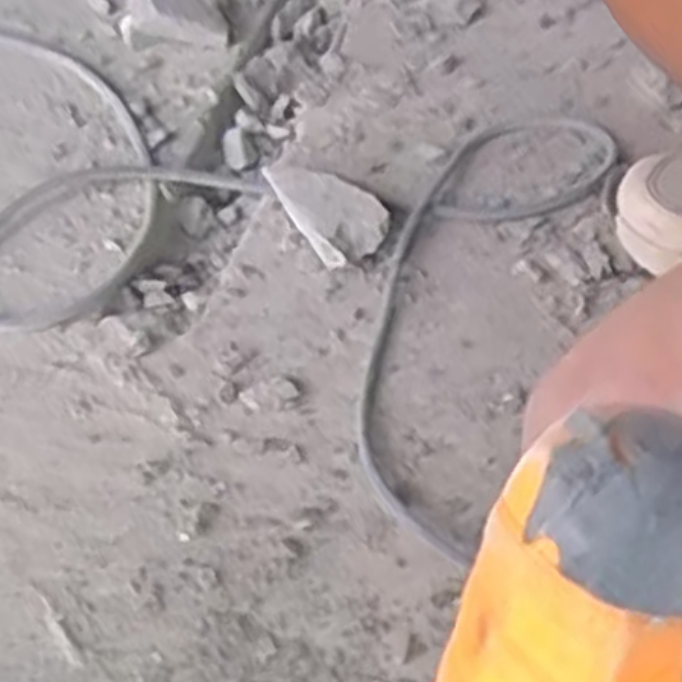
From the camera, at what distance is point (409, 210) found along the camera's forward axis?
2.208 ft

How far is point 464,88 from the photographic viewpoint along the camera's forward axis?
0.773m

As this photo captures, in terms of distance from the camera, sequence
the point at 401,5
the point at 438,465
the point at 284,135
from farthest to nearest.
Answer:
the point at 401,5, the point at 284,135, the point at 438,465

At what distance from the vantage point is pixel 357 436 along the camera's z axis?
58.4 centimetres

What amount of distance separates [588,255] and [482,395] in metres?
0.124

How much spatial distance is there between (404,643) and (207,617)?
0.302 feet

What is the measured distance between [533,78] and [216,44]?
225mm

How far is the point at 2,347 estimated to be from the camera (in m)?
0.616

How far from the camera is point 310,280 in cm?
65.5

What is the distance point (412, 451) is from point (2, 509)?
0.674 feet

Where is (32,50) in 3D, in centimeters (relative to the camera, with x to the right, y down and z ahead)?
(-21.3, -20.1, 78.2)

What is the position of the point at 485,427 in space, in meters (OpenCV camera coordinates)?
(0.077, 0.046, 0.590)

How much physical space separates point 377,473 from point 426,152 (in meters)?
0.247

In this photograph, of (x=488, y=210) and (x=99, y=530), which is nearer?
(x=99, y=530)

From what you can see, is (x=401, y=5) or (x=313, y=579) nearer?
(x=313, y=579)

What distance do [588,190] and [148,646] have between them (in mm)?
388

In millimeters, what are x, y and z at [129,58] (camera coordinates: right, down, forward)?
(-147, -197, 784)

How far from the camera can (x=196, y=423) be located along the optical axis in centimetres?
58.8

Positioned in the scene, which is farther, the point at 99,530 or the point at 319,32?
the point at 319,32

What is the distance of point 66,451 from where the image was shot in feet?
1.896

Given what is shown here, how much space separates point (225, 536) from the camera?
0.546m

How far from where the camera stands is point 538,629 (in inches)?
7.21

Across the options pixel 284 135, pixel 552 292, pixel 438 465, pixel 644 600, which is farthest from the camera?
pixel 284 135
